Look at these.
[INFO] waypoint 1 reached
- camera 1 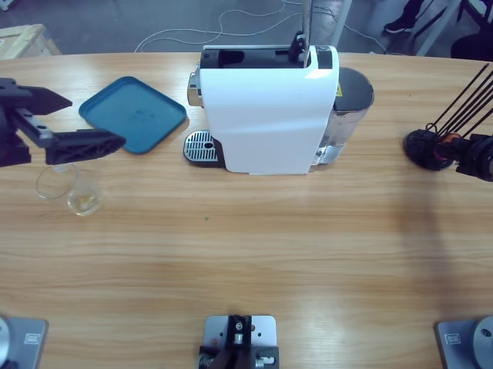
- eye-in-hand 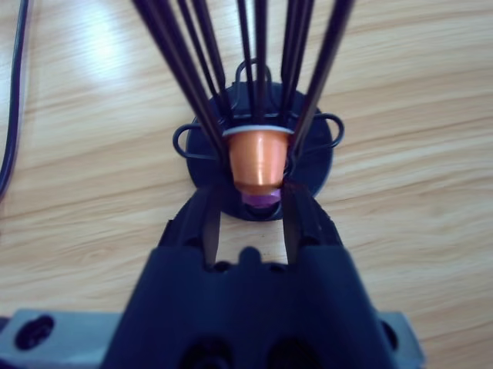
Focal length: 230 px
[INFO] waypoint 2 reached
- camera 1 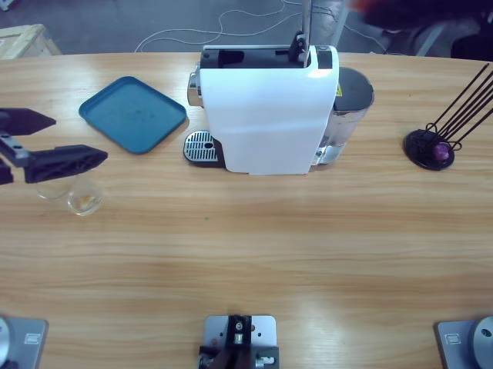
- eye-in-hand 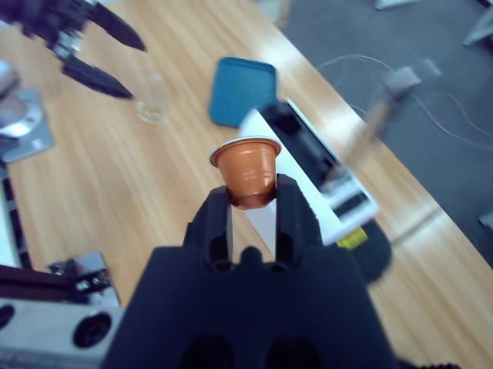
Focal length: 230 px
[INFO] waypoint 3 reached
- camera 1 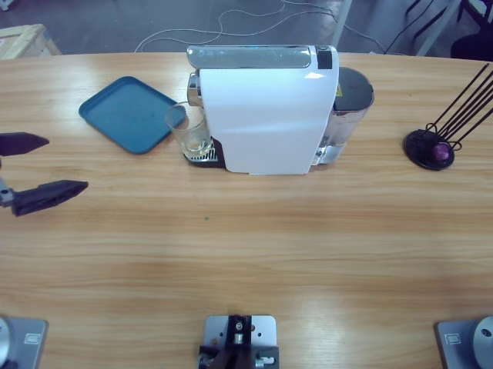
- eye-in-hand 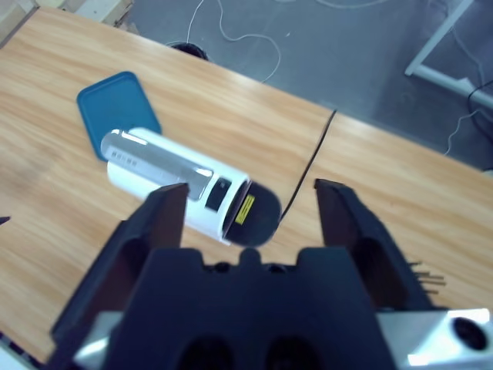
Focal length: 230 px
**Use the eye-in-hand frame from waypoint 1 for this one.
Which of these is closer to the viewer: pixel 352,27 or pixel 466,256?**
pixel 466,256

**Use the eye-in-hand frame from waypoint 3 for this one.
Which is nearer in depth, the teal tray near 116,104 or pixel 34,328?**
pixel 34,328

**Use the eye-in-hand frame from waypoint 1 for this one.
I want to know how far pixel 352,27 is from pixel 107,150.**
22.9 centimeters

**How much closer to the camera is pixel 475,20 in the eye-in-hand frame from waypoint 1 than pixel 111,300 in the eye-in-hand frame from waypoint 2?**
18.3 centimeters

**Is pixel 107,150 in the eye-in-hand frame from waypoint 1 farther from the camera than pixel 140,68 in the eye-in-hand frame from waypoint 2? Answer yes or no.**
no

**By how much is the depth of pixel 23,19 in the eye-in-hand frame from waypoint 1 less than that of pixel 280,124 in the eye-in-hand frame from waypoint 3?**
38.0 centimeters

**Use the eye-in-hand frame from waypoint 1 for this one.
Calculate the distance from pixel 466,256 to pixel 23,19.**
43.4 centimeters

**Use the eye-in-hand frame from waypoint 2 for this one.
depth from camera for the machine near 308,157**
28.5 centimeters

